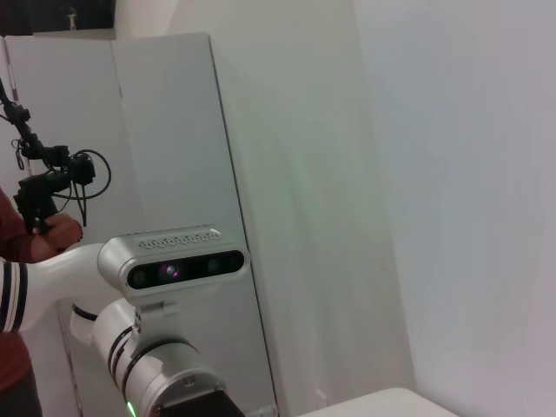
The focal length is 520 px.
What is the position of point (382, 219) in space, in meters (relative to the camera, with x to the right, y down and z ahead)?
(0.210, 0.020, 1.117)

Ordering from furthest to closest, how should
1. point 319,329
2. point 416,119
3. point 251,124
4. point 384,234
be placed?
1. point 251,124
2. point 319,329
3. point 384,234
4. point 416,119

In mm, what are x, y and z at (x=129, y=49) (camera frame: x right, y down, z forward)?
(-597, -621, 2045)

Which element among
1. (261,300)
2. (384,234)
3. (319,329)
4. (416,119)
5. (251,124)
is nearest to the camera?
(416,119)

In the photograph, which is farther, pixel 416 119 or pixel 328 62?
pixel 328 62

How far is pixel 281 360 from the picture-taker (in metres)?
2.04

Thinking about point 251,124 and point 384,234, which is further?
point 251,124

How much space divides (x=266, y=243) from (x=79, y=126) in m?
0.84

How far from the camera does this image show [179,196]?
2.12 m

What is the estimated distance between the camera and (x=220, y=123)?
2.14 metres

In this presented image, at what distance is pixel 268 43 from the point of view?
5.154ft

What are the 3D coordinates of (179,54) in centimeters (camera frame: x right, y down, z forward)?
(-41.2, -61.5, 208.8)

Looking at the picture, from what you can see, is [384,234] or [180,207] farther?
[180,207]

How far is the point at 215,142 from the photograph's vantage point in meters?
2.14

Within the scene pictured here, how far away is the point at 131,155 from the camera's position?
81.15 inches

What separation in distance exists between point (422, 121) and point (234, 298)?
1.62m

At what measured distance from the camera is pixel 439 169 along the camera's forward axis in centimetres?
70.0

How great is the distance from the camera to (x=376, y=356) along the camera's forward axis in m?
1.24

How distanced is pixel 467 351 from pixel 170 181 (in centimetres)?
159.4

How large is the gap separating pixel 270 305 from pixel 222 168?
589mm

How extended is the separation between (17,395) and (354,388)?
31.86 inches

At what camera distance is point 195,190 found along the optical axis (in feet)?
7.01

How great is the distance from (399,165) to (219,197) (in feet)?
4.71
